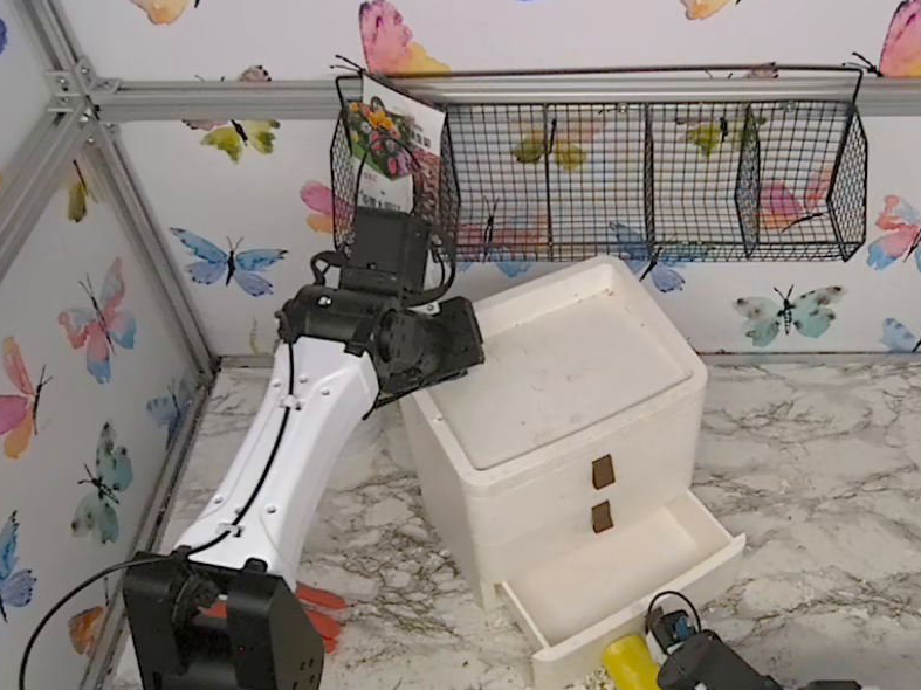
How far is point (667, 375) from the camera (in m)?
0.88
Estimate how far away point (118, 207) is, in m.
1.03
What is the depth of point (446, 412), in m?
0.85
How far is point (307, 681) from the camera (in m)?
0.56
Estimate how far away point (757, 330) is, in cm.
124.8
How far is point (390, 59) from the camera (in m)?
0.94
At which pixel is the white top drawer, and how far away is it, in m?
(600, 467), 0.855 m
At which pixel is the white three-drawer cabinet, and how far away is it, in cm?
(563, 467), 82.4 cm
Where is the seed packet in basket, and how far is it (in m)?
(390, 135), 0.897 m
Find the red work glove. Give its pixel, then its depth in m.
(324, 607), 0.992 m
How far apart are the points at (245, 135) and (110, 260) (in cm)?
23.0
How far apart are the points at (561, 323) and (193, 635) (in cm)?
50.9
